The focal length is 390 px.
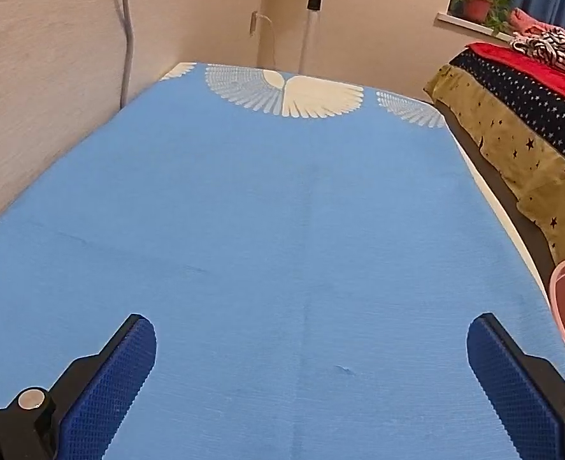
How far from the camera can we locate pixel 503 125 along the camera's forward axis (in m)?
0.80

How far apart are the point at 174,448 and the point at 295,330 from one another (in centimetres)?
10.5

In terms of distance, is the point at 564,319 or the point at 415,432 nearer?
the point at 415,432

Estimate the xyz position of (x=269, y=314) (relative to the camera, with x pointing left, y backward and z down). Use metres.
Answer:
(0.008, -0.247, 0.054)

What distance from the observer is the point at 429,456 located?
0.17 m

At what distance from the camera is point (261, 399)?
0.647ft

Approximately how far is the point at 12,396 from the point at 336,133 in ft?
1.53

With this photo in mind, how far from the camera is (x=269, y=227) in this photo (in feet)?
1.06

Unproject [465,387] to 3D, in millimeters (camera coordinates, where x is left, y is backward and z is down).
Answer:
(-111, -210, 99)

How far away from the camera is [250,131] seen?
18.80 inches

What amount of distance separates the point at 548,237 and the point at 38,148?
30.15 inches

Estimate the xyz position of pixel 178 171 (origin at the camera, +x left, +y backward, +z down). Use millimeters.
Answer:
(102, -371, -55)

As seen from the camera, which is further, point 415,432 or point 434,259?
point 434,259

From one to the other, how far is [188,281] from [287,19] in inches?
61.89

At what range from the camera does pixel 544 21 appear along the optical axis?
1818 millimetres

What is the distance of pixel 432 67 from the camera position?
1604 millimetres

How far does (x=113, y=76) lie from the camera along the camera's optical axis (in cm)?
44.0

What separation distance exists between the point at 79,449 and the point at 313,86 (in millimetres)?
644

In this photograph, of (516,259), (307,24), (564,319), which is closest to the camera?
(516,259)

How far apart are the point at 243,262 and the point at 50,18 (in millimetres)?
286

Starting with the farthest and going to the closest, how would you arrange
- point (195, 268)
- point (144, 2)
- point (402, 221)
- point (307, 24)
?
1. point (307, 24)
2. point (144, 2)
3. point (402, 221)
4. point (195, 268)

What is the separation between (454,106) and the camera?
1.11m
